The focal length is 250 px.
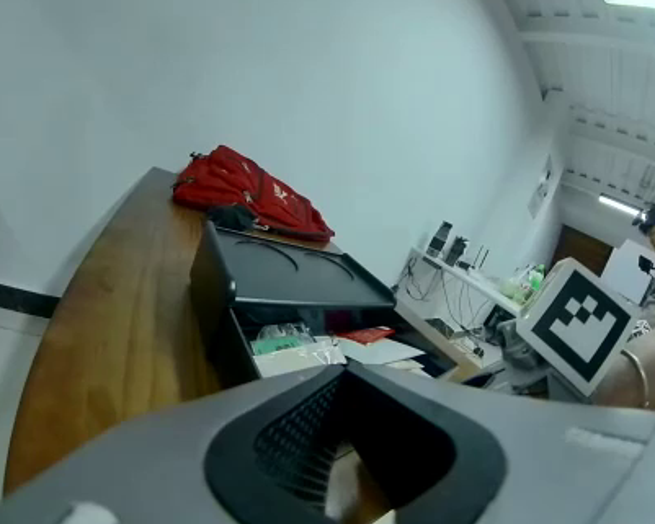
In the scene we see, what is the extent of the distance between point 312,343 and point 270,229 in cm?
43.2

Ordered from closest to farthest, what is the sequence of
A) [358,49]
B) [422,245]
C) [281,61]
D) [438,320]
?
[281,61], [358,49], [422,245], [438,320]

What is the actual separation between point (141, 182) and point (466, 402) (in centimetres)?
77.3

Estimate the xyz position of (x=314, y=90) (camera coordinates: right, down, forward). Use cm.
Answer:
(-5.5, -67.9, 85.1)

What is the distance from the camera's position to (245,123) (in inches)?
31.68

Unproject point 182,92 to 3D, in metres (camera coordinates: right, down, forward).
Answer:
(-0.489, -0.561, 0.651)

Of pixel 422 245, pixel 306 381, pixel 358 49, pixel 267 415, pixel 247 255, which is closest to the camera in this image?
pixel 267 415

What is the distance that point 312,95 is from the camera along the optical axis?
2.818ft

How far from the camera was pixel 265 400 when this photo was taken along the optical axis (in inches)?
3.13

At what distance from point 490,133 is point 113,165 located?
2218 mm

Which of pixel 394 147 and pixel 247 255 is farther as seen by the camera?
pixel 394 147

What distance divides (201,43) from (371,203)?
102.6cm

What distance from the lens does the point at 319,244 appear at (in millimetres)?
754

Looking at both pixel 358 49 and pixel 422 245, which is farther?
pixel 422 245

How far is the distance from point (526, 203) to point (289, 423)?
277.3cm

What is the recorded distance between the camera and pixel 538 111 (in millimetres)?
1754

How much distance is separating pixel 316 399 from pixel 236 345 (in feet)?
0.377

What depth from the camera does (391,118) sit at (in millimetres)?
1070

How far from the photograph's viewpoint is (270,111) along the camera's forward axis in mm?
823

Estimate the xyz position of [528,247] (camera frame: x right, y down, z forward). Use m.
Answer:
(2.658, -0.171, 2.719)

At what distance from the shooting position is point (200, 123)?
28.73 inches

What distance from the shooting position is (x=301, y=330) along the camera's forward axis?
9.80 inches

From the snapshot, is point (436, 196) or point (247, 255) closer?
point (247, 255)
